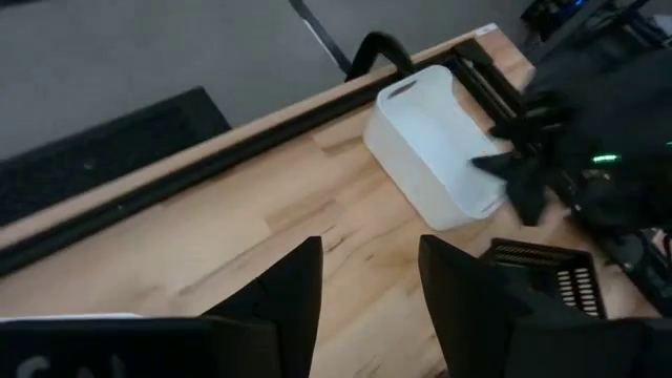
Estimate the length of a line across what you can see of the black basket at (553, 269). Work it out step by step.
Actual size ~ 16.0 cm
Opposite edges: (496, 239), (599, 289)
Apparent size = sqrt((599 - 496)**2 + (289 - 239)**2) = 114 px
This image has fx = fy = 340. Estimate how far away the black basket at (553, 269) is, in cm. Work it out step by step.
Distance from the camera = focal length * actual size / apparent size = 340 * 16.0 / 114 = 47.7 cm
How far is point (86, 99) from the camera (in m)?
1.211
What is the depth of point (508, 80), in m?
0.644
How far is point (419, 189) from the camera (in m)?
0.433
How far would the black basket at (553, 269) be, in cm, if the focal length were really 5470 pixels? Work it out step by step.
Distance from the camera = focal length * actual size / apparent size = 5470 * 16.0 / 114 = 767.7 cm
